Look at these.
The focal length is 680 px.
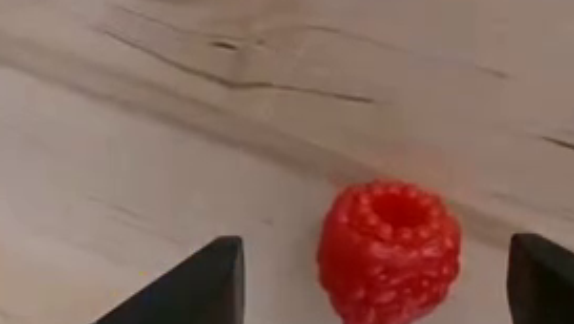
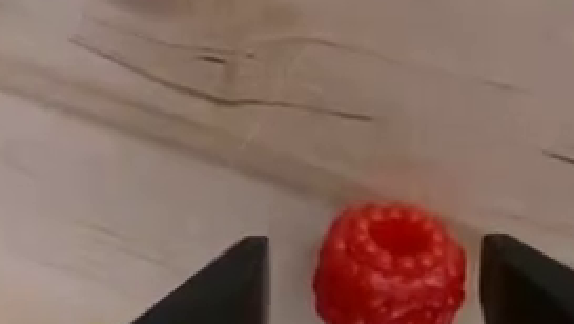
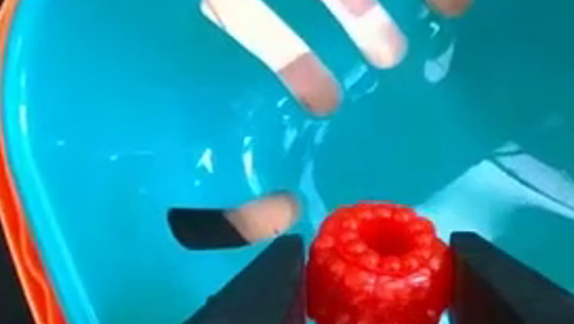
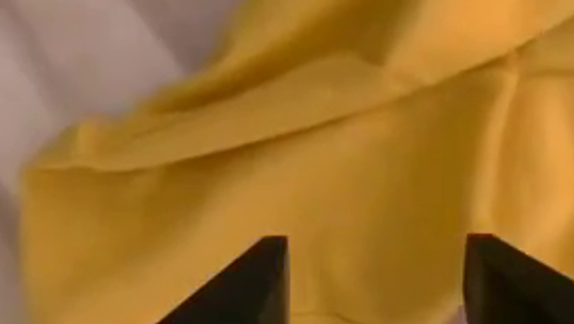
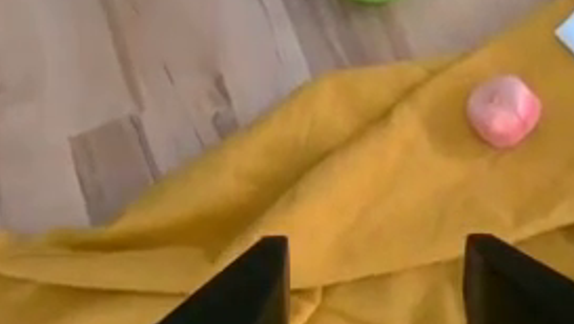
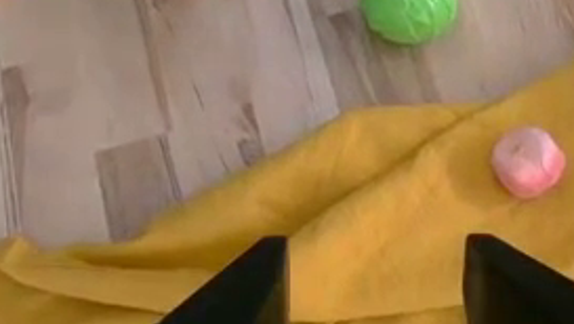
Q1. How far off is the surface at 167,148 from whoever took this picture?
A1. 367 mm.

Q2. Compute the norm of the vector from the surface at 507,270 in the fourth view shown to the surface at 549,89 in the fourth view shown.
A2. 164 mm.

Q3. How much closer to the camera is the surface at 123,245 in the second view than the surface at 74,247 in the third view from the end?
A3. 142 mm.

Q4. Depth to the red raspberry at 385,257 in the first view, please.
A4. 106 mm.

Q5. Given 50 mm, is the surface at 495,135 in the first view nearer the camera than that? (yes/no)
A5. No.

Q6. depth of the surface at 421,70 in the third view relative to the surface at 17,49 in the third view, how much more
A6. 61 mm.

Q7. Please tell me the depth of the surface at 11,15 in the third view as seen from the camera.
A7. 153 mm.

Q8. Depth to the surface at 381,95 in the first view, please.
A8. 115 mm.

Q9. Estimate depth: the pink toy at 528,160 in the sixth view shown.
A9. 308 mm.

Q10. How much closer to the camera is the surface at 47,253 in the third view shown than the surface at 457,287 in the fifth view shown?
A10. 171 mm.

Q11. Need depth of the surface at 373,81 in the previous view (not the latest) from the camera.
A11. 339 mm.

